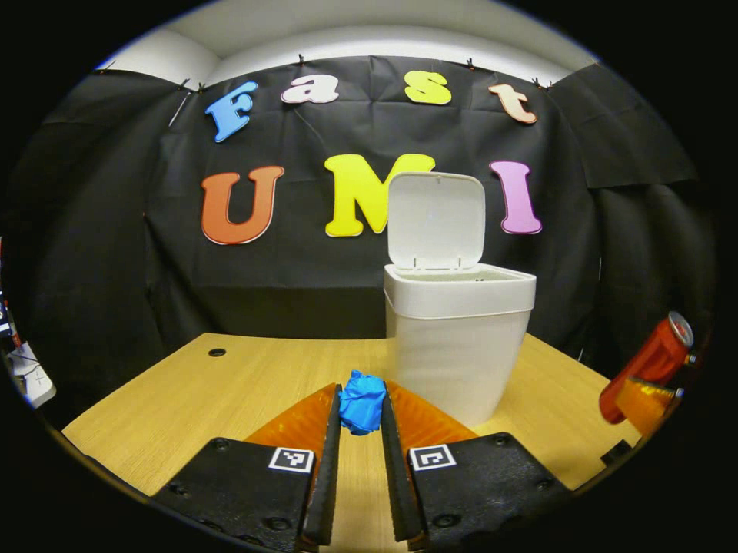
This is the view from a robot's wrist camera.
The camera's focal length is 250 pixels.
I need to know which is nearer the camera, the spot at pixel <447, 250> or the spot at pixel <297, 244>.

The spot at pixel <447, 250>.

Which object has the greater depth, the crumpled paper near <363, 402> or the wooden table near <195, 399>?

The wooden table.

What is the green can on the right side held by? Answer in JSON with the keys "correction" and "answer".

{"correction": "The can is red, not green.", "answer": "an orange-fingered gripper"}

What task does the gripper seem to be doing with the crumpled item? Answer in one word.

Disposal

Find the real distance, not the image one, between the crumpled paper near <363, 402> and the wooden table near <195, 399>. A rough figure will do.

16 in.

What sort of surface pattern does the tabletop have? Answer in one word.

Woodgrain

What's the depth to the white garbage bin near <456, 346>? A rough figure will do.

10 in.

